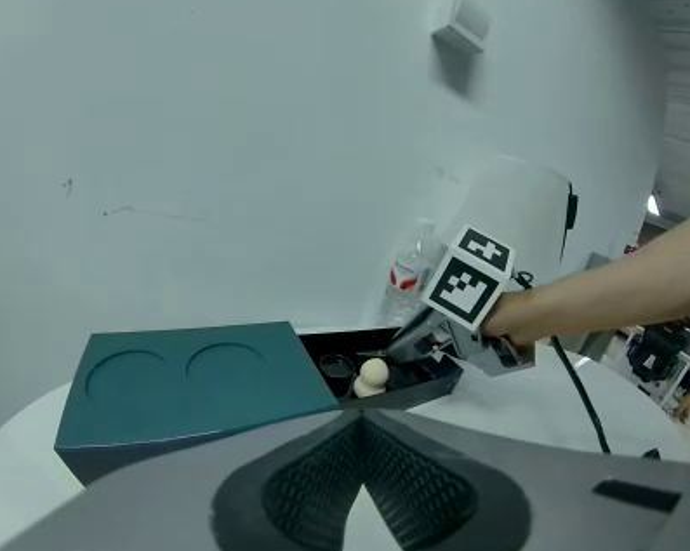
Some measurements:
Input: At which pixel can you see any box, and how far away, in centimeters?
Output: (193, 386), 21 cm
